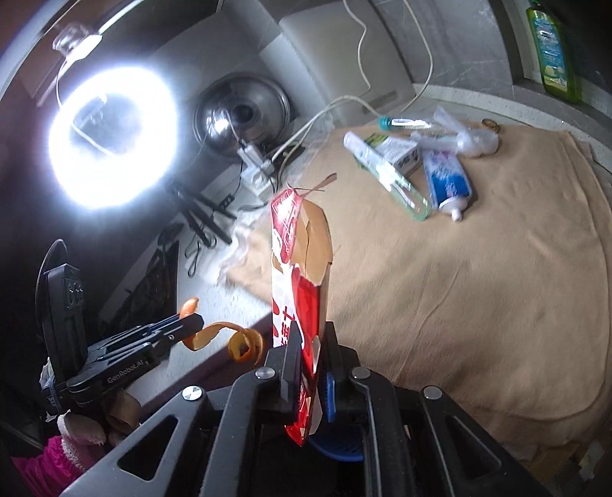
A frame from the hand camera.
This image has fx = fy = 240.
Operator: Estimate the distance between the camera and pixel (372, 352). Measure in centimeters. Round it.
Robot: About 20 cm.
Operator: depth of pixel (448, 374)
Measure in centimeters. Round it.
Robot: About 15 cm.
Operator: How far off is pixel (236, 158) from whoever took this picture in centimeters? Round it.
Robot: About 67 cm.
Operator: please estimate depth for pixel (163, 301)
Measure in centimeters. Round it.
Robot: About 48 cm.
Operator: What's the depth to pixel (462, 391) in centimeters? Round it.
Robot: About 14 cm.
